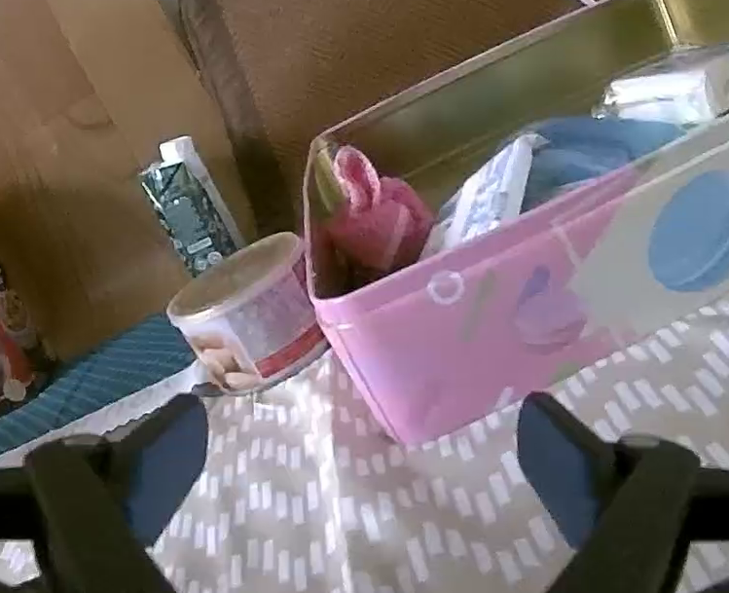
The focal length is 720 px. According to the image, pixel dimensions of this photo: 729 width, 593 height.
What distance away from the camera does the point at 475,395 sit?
0.26 metres

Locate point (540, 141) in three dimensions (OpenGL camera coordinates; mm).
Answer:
(91, 79, -359)

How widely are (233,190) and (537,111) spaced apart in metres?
0.27

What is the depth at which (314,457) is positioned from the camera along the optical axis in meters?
0.30

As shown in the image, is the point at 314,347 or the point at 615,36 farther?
the point at 615,36

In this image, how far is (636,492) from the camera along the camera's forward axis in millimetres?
80

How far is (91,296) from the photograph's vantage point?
25.23 inches

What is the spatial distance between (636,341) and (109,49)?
19.49 inches

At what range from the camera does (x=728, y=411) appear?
208 mm

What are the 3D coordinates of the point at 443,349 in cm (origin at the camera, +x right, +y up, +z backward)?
(2.8, -1.9, -25.3)

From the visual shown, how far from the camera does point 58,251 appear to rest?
2.044 feet

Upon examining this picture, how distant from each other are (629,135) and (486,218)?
90 mm

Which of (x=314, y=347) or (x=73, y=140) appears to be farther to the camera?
(x=73, y=140)

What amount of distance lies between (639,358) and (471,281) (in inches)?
2.84

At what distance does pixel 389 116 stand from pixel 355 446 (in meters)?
0.29

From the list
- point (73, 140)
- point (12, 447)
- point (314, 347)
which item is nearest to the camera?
point (314, 347)

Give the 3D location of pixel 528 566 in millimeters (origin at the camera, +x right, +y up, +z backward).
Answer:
(47, -78, -194)

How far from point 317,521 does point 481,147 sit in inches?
13.32

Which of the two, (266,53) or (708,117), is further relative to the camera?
(266,53)

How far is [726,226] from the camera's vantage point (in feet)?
0.79

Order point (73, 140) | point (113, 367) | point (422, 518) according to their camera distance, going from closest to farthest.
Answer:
point (422, 518) → point (113, 367) → point (73, 140)

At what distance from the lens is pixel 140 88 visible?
0.58 metres

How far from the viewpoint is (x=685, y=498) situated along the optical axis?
0.255 feet
